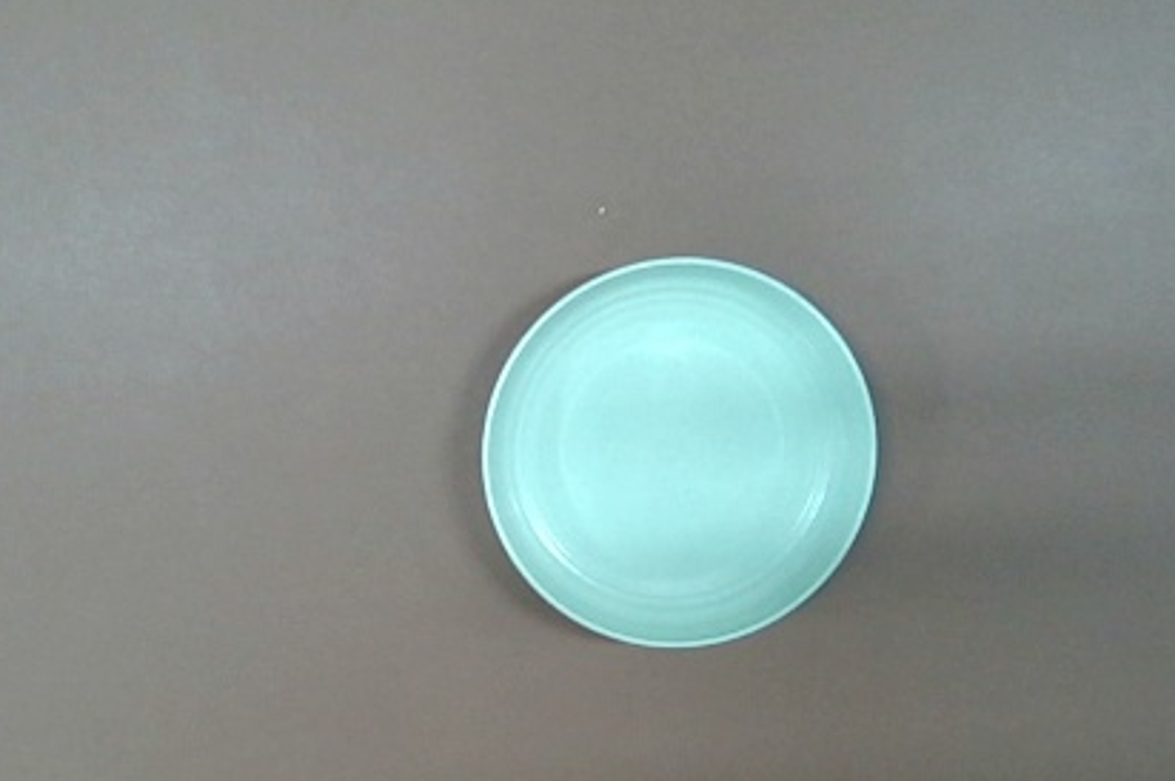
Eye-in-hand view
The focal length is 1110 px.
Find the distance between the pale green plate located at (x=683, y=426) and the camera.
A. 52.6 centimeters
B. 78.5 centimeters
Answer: A. 52.6 centimeters
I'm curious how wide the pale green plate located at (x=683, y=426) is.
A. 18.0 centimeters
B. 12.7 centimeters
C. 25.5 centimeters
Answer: A. 18.0 centimeters
